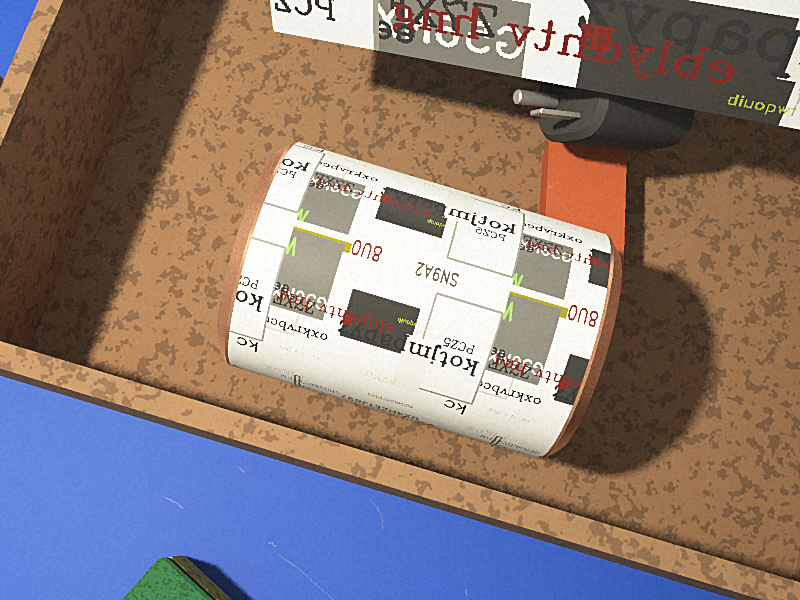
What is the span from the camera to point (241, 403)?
1.095 feet

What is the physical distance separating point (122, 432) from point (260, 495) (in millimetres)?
56

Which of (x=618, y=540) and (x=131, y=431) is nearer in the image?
(x=618, y=540)

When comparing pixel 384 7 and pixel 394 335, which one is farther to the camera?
pixel 384 7

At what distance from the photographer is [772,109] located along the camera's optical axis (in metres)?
0.270

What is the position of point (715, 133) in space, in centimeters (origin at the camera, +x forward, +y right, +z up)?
(35.8, 12.3, 6.5)

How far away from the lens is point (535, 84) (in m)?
0.364

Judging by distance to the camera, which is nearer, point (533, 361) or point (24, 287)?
point (533, 361)

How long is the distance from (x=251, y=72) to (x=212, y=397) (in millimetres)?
130

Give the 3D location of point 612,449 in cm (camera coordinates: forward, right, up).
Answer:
(32.9, 7.6, -5.4)

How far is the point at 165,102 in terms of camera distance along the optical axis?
1.188 ft

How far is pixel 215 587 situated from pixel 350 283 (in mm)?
129

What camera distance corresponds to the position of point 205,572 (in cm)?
32.3

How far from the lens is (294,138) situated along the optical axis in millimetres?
358

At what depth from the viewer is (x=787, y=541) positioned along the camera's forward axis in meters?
0.322

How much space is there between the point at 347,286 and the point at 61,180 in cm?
13.2

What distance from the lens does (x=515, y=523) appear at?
253mm
